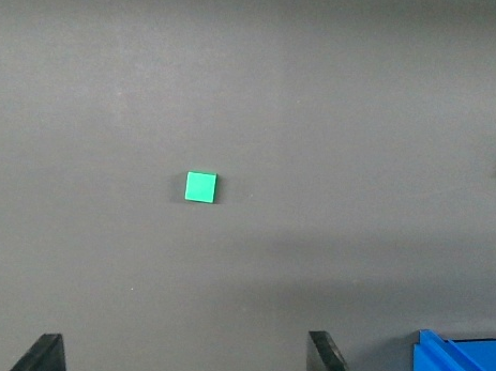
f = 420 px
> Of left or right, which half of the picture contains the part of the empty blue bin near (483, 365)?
right
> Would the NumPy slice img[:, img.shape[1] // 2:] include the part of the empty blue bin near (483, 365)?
yes
